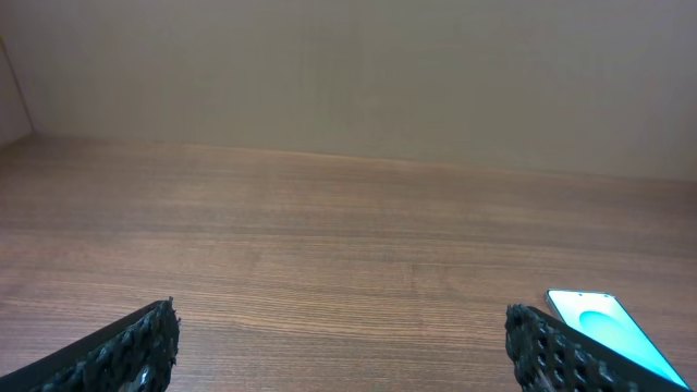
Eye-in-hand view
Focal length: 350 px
> Looking down from my wrist, is the phone off to my left? Reply YES or NO.
NO.
> Along the gripper's pointing direction, how far is the fingertip plane from the phone? I need it in millimeters. Number only.
182
